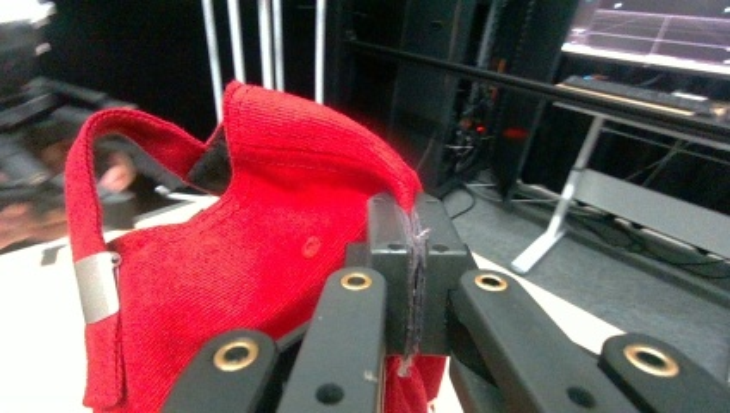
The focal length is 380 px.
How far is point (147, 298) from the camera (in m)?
0.100
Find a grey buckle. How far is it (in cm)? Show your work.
Position in the image: (97, 286)
Endpoints: (94, 255), (107, 317)
Apparent size = sqrt((107 - 94)^2 + (317 - 255)^2) = 63 px
True size: about 1.7 cm
Depth = focal length * true size / apparent size = 380 * 1.7 / 63 = 10.3 cm
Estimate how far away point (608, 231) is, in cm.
195.2
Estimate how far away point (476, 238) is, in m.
1.795
